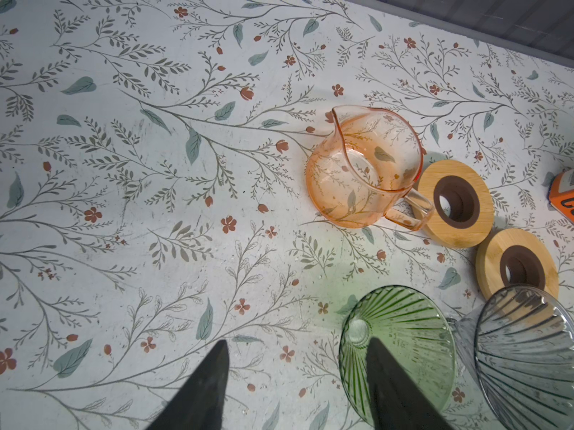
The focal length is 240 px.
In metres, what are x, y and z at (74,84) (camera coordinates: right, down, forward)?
(-0.226, -0.130, 0.267)

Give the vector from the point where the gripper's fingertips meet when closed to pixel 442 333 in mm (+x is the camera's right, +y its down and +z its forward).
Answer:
(121, 38, 94)

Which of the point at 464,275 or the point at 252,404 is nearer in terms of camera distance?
the point at 252,404

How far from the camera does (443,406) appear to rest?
0.563 ft

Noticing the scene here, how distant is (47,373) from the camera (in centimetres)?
21.3

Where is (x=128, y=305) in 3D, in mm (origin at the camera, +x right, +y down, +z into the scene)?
(-146, 79, 231)

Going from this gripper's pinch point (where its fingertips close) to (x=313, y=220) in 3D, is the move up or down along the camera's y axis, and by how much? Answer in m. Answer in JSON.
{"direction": "up", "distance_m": 0.045}

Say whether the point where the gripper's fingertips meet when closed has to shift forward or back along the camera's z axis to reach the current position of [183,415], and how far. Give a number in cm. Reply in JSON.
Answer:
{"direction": "back", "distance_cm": 3.2}

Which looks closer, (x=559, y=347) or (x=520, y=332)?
(x=559, y=347)

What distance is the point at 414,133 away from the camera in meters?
0.21

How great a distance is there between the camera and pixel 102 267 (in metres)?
0.23

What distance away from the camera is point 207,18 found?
1.008ft

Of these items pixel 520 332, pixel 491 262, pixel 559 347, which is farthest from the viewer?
pixel 491 262

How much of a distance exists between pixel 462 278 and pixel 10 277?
0.46m

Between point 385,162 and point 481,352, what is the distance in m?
0.22

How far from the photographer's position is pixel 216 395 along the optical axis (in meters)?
0.08

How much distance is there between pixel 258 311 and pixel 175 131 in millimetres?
202

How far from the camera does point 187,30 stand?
0.30 meters

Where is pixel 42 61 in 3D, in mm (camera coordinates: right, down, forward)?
(-258, -152, 267)

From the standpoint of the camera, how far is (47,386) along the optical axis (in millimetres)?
211

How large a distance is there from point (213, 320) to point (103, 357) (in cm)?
9.5

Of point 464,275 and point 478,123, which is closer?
point 464,275

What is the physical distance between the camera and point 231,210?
0.26m

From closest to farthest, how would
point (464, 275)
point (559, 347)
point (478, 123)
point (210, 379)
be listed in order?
point (210, 379), point (559, 347), point (464, 275), point (478, 123)

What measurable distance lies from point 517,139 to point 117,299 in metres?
0.54

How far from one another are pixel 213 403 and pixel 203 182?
0.22m

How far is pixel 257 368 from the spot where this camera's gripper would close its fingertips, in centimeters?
16.8
